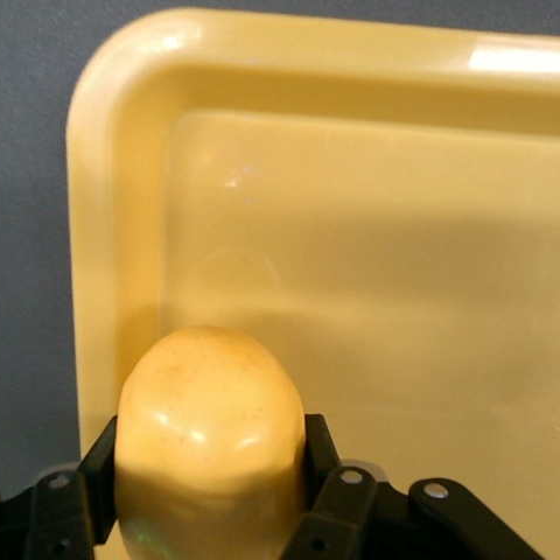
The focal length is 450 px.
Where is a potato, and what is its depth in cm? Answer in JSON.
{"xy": [207, 438], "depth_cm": 11.5}
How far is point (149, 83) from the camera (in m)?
0.136
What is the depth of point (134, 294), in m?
0.159
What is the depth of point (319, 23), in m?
0.129
